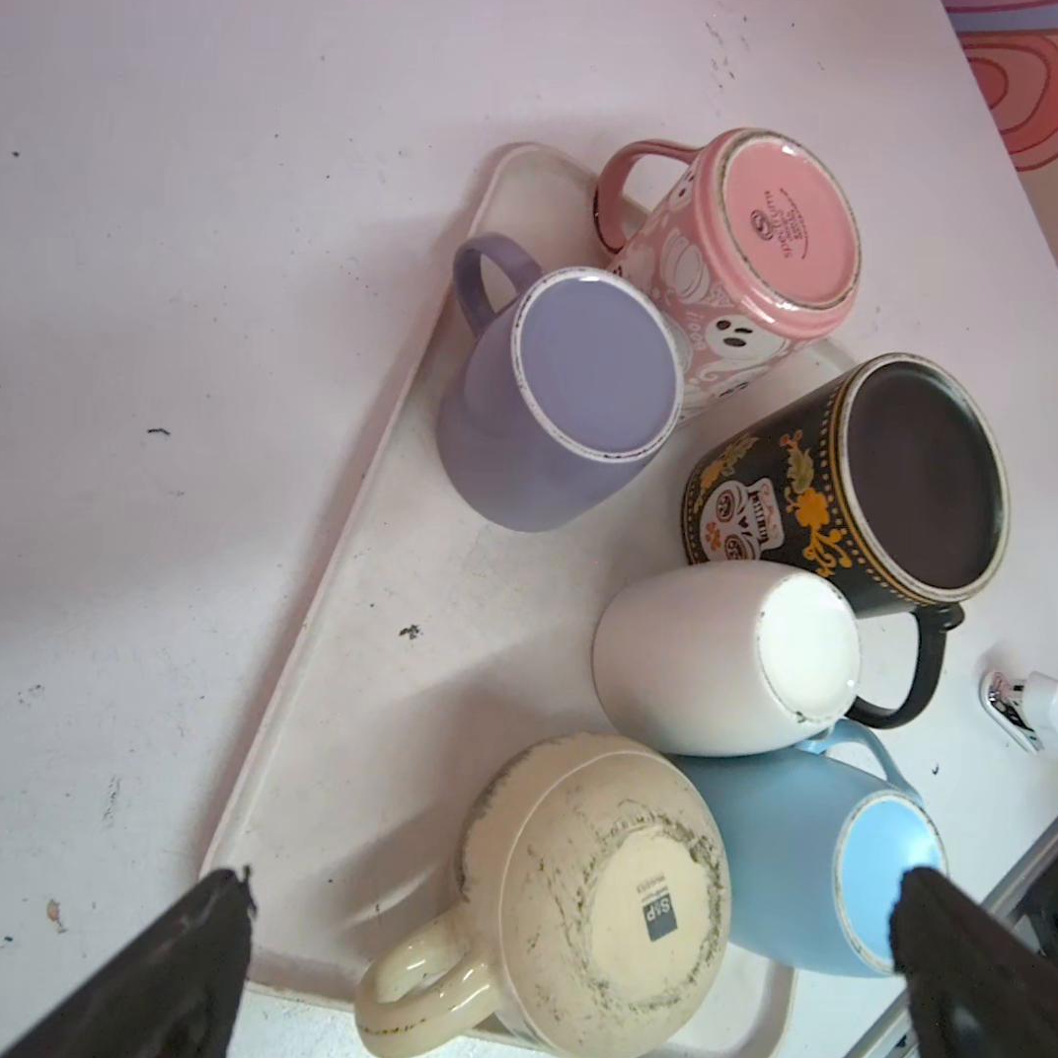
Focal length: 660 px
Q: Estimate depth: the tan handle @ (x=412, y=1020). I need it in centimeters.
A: About 20.5cm.
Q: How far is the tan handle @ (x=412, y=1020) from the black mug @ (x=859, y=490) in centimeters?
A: About 23.3cm.
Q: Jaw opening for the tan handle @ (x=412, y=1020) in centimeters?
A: About 4.3cm.
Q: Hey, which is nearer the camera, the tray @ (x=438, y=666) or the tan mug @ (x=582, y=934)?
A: The tan mug.
